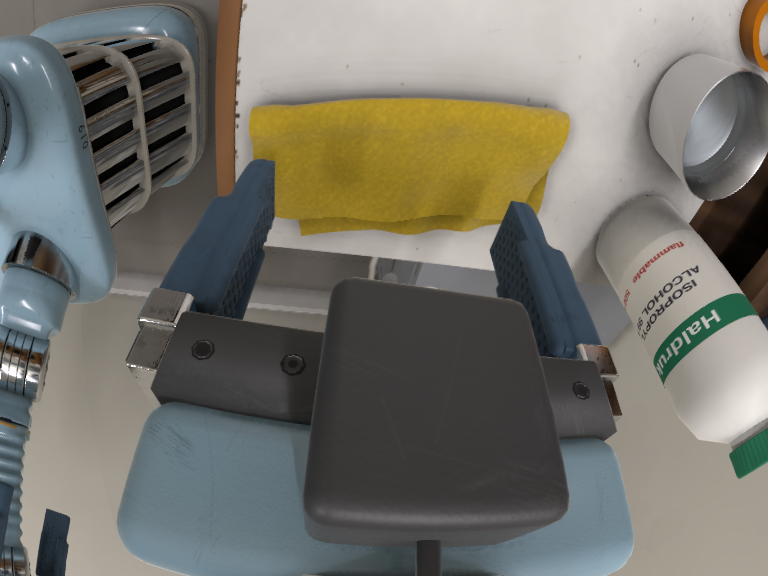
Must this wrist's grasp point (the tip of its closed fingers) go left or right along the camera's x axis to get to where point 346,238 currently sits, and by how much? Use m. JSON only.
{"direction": "left", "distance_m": 0.025}

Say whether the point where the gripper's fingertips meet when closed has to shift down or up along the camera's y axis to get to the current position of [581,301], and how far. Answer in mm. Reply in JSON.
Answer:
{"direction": "down", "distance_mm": 38}

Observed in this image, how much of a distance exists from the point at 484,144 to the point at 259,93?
0.111 meters

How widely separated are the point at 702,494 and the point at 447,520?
0.614 m

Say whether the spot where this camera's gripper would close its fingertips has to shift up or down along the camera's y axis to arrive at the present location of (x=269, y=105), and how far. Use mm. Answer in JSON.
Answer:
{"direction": "up", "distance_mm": 50}

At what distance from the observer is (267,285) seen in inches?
51.72

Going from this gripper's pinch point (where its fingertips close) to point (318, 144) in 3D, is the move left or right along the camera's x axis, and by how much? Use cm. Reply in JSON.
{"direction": "left", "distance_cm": 3.4}

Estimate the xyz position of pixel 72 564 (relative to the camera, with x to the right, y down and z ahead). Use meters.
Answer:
(-0.766, 0.680, 0.551)

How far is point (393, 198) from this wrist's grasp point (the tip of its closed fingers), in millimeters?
40

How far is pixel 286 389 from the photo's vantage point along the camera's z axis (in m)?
0.065

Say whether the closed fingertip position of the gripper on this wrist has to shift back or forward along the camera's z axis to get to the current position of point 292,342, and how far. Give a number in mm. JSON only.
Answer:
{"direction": "back", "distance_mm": 82}

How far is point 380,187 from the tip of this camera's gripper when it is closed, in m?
0.040

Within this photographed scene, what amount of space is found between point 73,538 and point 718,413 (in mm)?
1194

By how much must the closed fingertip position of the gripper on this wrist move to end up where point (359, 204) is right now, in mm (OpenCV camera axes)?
(-15, -10, 43)

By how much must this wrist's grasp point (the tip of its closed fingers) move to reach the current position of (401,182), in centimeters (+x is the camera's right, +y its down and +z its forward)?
(0.6, -1.9, 3.2)

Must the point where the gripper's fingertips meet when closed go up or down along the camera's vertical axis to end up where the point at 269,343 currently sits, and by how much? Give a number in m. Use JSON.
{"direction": "down", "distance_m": 0.044}

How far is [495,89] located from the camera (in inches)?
6.56

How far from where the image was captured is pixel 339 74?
15.8cm

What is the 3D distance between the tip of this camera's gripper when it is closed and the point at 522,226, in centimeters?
5.3

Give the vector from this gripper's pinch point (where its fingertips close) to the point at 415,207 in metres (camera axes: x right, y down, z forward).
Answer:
(0.014, -0.009, 0.045)
